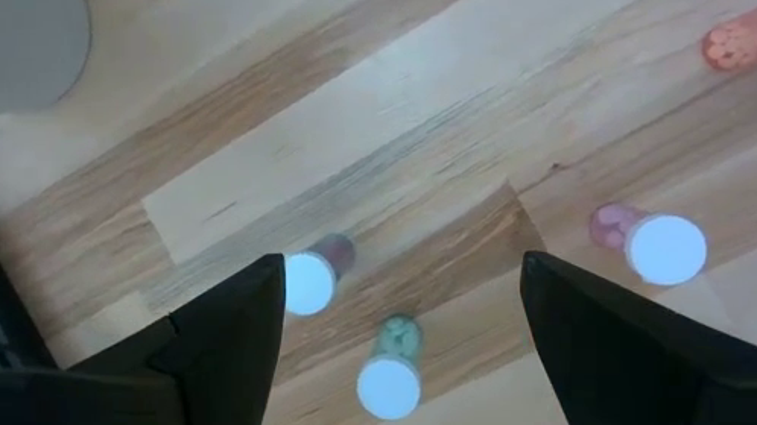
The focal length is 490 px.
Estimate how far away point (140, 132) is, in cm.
28.1
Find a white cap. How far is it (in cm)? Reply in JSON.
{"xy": [665, 239], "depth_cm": 18.1}
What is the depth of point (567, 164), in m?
0.243
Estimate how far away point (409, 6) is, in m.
0.250
